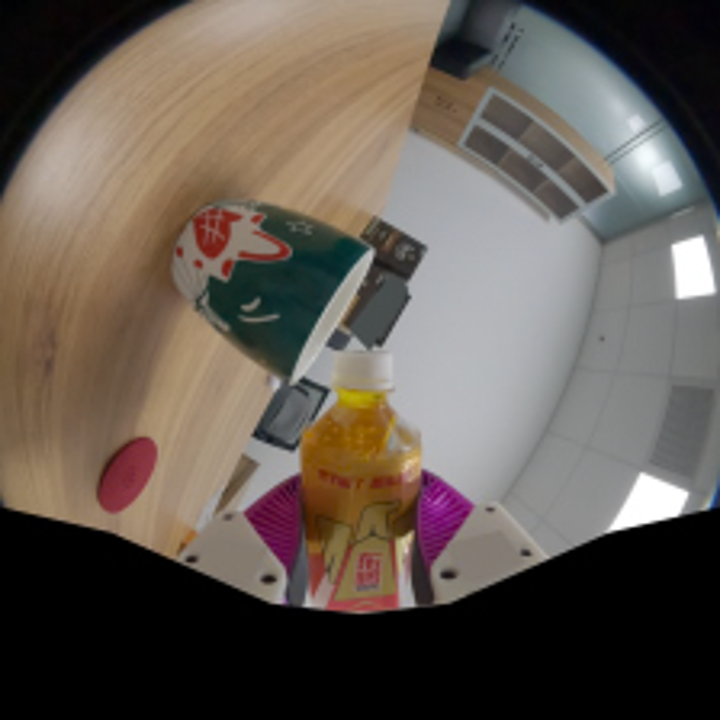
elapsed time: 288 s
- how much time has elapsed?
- 288 seconds
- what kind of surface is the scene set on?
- it's a light brown wood-grain surface.
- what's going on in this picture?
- a gripper with purple ribbed fingers is holding a bottle of yellowish drink near a dark green patterned cup and a flat red disc.
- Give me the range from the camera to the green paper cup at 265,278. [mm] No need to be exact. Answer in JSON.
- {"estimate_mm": 111}
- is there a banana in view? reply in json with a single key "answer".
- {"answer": "no"}
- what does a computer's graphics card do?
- it handles the work of drawing images and video for the screen.
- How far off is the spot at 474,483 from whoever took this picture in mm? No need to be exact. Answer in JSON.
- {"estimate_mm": 1862}
